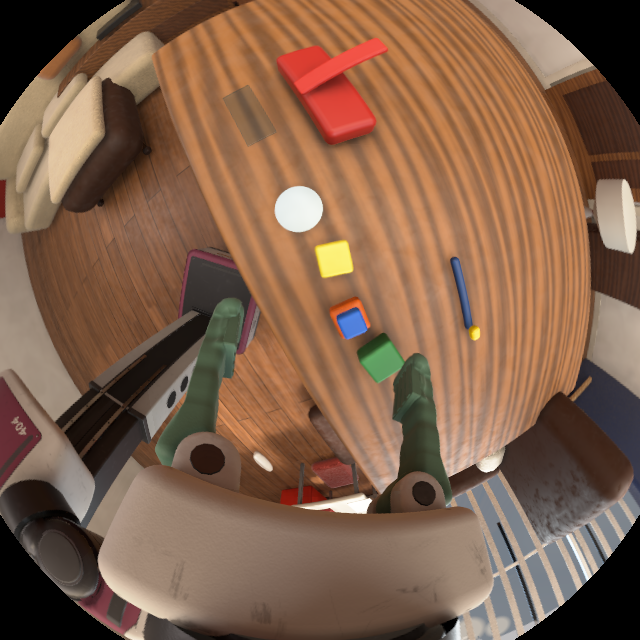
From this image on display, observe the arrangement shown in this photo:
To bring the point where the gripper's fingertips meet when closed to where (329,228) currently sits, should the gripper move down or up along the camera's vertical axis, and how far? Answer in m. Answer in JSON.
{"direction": "up", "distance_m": 0.150}

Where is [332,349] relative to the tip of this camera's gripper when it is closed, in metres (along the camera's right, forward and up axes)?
(0.018, 0.243, -0.034)

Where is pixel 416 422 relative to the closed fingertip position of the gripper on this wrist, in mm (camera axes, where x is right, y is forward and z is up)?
(41, -46, -30)

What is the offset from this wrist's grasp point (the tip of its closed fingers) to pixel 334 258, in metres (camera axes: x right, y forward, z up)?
(0.018, 0.181, 0.104)

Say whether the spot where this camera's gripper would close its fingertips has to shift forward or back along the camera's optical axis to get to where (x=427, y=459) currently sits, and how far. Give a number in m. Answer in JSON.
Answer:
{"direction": "back", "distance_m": 0.069}

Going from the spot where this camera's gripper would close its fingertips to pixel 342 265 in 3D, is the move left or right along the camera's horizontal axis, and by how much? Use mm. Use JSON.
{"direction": "right", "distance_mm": 30}

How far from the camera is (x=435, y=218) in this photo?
11.88 inches

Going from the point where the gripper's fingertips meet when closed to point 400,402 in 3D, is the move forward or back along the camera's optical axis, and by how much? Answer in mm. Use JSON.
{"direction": "back", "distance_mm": 26}

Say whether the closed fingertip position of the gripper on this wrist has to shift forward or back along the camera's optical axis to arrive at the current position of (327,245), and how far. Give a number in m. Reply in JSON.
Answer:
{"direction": "forward", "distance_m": 0.175}

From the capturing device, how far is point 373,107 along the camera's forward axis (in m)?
0.24

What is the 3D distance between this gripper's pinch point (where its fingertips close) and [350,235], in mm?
233

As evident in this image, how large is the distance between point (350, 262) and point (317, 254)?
4.9 centimetres

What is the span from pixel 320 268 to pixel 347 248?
0.05 metres

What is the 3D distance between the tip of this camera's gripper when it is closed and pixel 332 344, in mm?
242

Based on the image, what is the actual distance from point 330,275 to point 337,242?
4.9 cm

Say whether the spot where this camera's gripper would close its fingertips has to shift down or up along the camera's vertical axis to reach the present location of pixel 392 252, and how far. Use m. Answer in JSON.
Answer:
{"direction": "up", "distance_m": 0.119}

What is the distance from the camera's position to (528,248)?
0.31 m

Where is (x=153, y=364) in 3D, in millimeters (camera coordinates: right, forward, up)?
(-491, 530, -131)

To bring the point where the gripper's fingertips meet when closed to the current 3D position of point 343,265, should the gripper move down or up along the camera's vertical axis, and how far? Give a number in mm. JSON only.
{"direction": "up", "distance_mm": 95}

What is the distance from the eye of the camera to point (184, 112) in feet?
0.75
